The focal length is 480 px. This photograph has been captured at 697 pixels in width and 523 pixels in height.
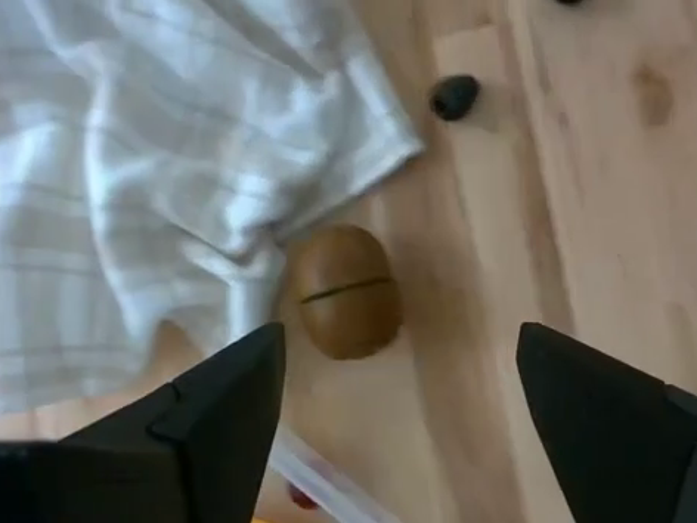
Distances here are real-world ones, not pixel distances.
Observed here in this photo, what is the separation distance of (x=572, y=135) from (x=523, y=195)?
4.2 cm

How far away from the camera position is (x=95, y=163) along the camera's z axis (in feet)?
0.76

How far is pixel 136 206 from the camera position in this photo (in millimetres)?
234

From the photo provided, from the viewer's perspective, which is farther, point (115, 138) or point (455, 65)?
point (455, 65)

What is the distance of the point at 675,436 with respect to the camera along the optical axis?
0.194ft

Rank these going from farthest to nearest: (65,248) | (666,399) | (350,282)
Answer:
1. (65,248)
2. (350,282)
3. (666,399)

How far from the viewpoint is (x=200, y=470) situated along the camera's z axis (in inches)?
2.51

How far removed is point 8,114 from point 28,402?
14.3 centimetres

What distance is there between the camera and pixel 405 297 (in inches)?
10.39

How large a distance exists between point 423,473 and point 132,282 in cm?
18.1

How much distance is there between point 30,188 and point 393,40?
0.668 feet

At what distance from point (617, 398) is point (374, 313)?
15.7 cm

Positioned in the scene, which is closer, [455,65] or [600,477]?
[600,477]

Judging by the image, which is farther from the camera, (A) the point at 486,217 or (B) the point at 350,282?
(A) the point at 486,217

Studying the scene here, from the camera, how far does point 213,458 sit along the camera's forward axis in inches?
2.67

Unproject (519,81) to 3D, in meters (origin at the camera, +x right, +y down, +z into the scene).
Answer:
(0.094, -0.099, 0.260)

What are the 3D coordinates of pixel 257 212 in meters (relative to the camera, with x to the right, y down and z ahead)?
(-0.045, -0.025, 0.241)

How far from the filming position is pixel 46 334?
236mm

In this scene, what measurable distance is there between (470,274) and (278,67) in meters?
0.15

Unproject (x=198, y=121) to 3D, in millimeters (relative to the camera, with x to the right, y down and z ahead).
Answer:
(-80, -75, 260)

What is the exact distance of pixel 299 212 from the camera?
26.6 cm

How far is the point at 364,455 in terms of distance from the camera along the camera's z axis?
26.4 cm

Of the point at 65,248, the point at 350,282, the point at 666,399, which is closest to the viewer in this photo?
the point at 666,399
